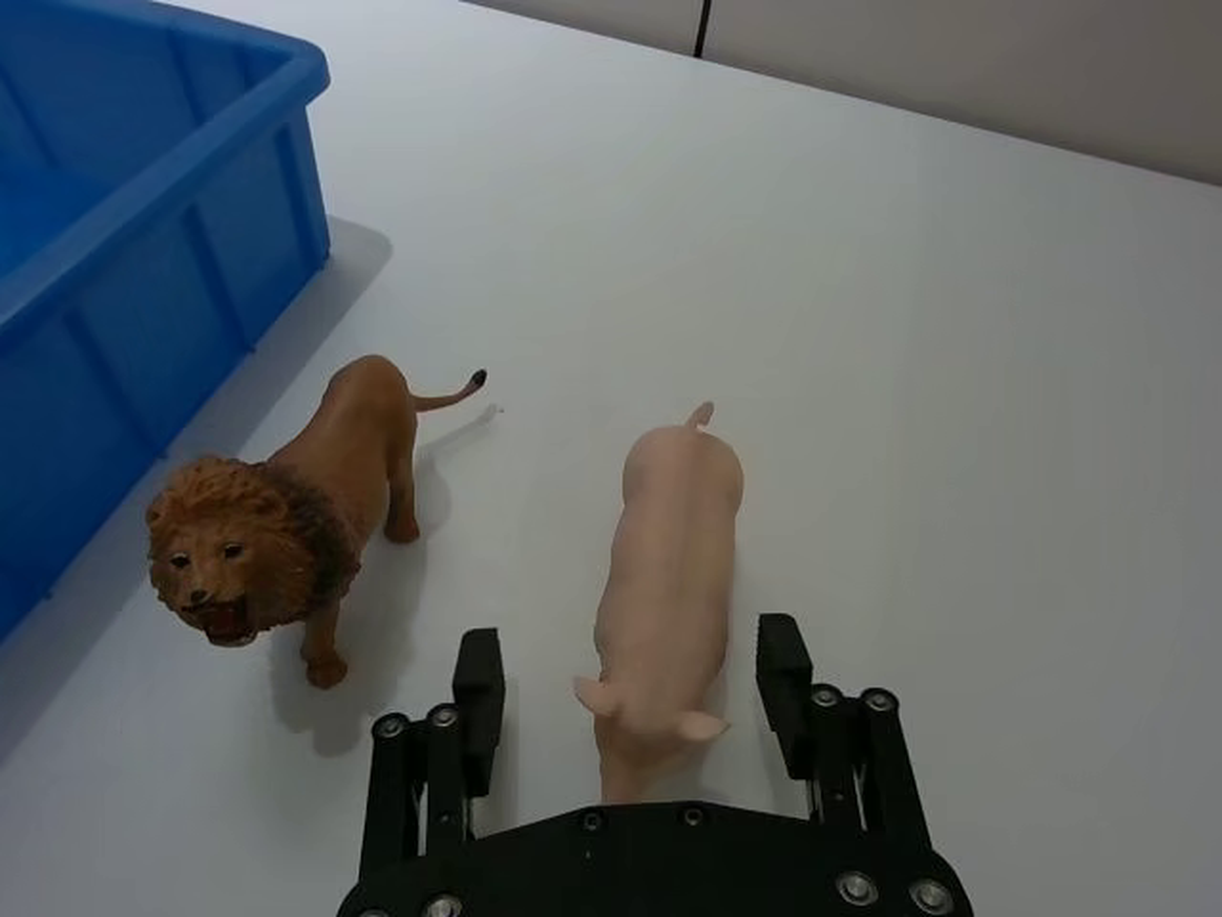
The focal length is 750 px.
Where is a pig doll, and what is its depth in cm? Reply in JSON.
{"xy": [669, 545], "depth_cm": 17.1}
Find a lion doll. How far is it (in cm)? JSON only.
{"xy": [289, 518], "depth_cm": 13.8}
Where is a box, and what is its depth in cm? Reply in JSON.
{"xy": [174, 251], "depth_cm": 19.6}
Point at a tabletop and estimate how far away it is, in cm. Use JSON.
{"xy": [917, 344], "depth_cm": 28.6}
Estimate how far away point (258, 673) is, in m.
0.182
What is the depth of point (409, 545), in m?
0.208
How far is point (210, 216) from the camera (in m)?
0.204
